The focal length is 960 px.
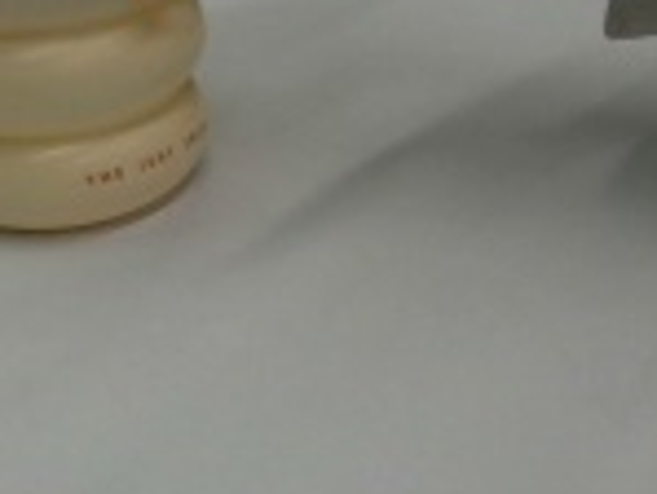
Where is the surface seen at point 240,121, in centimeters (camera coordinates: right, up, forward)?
(-3.5, 4.8, 37.2)

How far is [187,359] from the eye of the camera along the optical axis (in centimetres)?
24.8

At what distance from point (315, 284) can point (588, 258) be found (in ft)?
0.270

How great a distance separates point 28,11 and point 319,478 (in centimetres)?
14.5

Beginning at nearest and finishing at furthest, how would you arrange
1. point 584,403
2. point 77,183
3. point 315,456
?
point 315,456 < point 584,403 < point 77,183

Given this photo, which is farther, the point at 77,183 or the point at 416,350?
the point at 77,183

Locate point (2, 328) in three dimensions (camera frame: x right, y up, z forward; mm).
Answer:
(-91, -23, 255)

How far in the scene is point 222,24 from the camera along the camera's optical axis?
464mm

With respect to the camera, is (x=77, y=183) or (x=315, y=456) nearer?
(x=315, y=456)

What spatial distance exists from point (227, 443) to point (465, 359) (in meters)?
0.068

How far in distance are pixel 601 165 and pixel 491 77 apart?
0.084 metres

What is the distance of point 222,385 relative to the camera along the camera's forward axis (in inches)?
9.46

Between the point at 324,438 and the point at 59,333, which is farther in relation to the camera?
the point at 59,333

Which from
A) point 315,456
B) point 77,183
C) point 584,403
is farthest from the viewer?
point 77,183

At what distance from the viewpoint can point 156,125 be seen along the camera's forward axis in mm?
295

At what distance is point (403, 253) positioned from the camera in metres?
0.297

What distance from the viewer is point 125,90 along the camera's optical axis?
276mm

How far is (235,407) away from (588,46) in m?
0.286

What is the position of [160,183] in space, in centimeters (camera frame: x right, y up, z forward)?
(-5.4, 2.0, 30.2)

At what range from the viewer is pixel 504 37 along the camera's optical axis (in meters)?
0.459

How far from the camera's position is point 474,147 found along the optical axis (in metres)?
0.361

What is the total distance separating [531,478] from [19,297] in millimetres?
146

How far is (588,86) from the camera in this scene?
41.2 cm
